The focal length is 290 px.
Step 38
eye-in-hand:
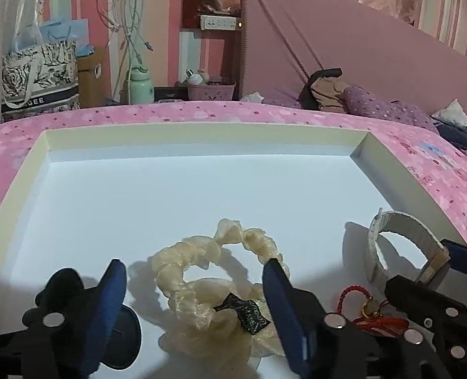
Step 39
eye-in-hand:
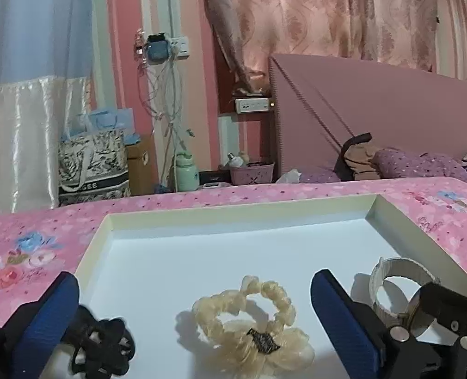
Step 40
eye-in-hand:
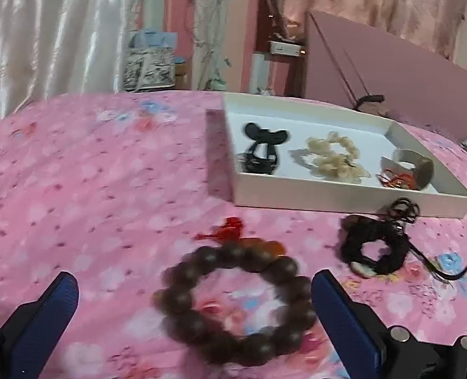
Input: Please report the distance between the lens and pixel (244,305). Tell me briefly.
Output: I'd say 16.9 cm.
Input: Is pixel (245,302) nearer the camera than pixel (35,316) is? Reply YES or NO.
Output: NO
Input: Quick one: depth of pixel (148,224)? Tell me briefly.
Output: Roughly 21.6 cm from the viewpoint.
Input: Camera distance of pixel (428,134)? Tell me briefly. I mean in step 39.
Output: 131.8 cm from the camera.
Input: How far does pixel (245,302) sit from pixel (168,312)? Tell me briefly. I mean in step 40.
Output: Around 4.8 cm, point to point.
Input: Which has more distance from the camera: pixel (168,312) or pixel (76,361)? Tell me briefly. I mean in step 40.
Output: The farther one is pixel (168,312).
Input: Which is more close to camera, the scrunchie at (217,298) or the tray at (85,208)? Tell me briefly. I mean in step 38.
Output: It's the scrunchie.
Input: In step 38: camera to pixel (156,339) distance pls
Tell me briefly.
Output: That's 12.5 cm.
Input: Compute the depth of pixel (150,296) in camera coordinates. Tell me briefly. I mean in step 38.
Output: Maybe 14.4 cm.
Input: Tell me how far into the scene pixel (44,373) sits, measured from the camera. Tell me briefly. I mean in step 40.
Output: Maybe 10.2 cm.
